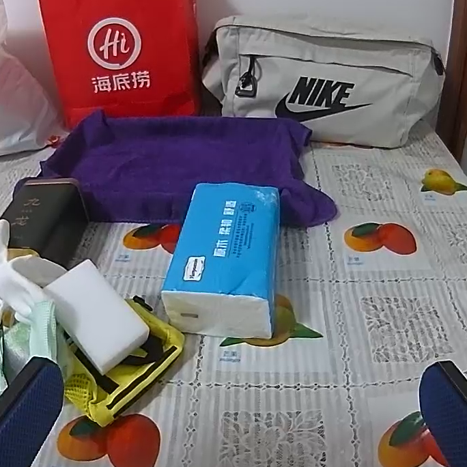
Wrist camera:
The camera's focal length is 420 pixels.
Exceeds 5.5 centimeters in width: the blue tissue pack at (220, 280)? Yes.
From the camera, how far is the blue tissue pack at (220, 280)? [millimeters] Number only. 335
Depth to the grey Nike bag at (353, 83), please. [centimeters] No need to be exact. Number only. 57
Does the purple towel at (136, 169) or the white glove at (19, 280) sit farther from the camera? purple towel
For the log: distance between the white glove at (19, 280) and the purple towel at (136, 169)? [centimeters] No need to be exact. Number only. 30
